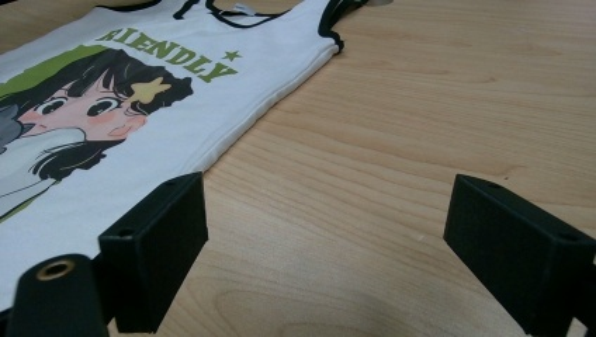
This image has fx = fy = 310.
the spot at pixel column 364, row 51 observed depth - 28 centimetres
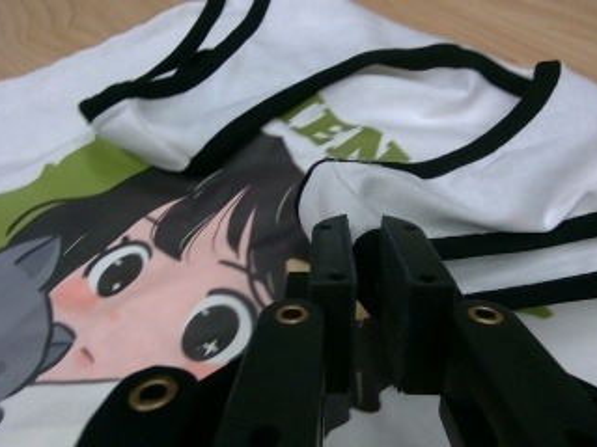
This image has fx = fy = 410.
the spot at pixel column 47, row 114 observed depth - 21 centimetres
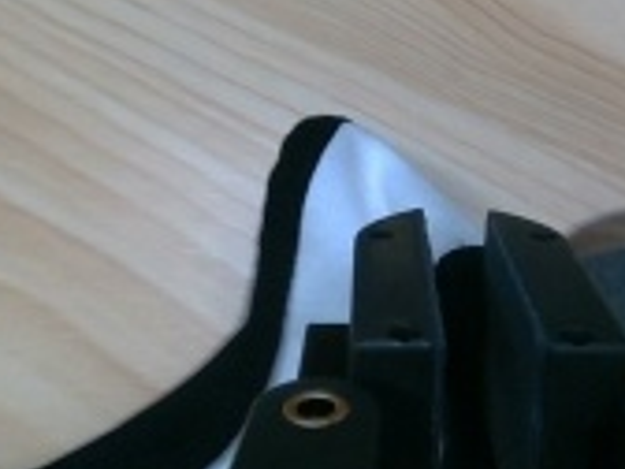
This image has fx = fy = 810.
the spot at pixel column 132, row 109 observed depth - 17 centimetres
